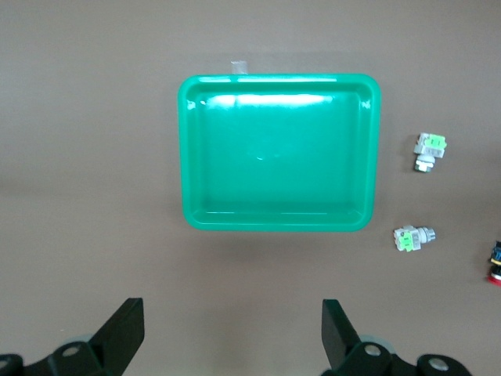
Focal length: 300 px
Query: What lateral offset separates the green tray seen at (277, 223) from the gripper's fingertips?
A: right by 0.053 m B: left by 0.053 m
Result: A
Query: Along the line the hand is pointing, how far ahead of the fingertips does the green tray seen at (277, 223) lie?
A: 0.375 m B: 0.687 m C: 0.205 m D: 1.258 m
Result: A
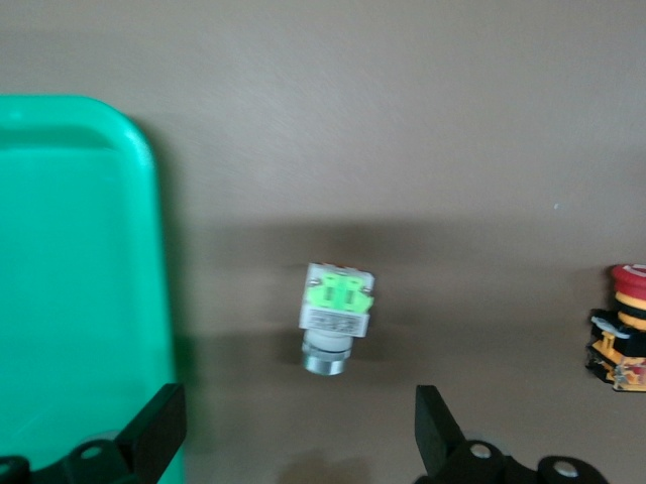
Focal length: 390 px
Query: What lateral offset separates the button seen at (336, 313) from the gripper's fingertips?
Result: right by 0.016 m
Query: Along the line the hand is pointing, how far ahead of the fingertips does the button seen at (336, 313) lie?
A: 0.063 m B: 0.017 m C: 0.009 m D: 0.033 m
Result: A
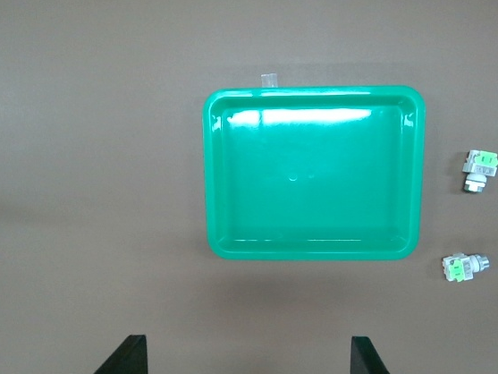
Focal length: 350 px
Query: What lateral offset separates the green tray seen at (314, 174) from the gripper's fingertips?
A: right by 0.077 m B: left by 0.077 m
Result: A
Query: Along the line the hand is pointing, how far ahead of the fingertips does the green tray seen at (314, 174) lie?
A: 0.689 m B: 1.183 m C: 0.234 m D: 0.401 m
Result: D
